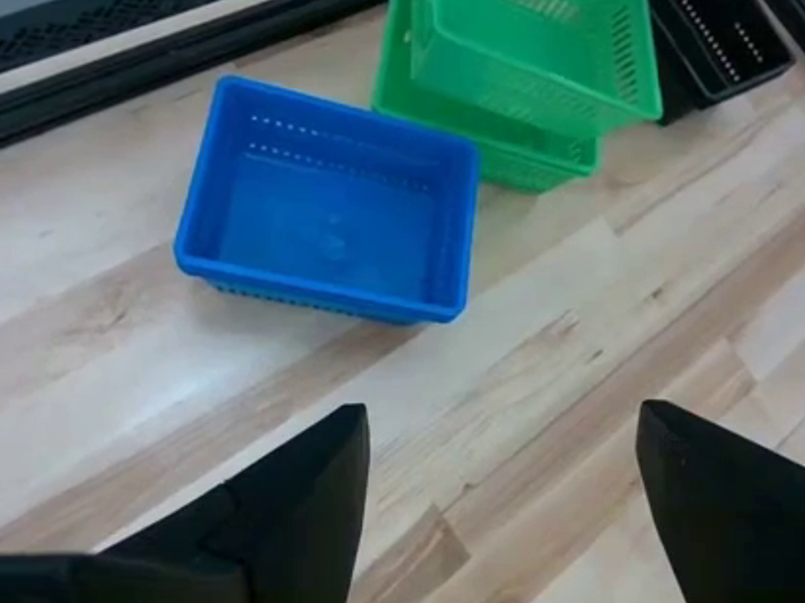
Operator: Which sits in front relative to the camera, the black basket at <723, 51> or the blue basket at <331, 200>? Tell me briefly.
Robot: That's the blue basket.
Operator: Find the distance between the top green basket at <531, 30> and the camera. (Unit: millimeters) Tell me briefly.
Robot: Roughly 448 millimeters from the viewpoint.
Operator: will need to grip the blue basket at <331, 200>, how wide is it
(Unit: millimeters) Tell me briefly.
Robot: Just about 152 millimeters.
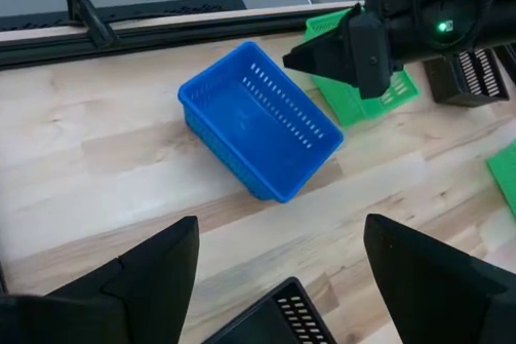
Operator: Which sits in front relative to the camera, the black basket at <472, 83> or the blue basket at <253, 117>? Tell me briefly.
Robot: That's the blue basket.
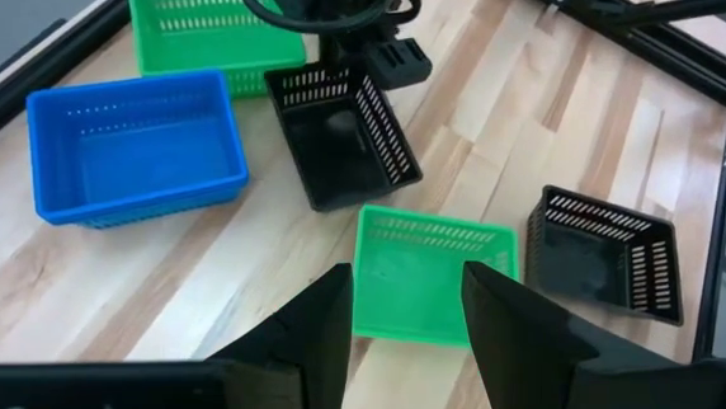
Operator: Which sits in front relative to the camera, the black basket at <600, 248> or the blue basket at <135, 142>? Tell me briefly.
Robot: That's the blue basket.
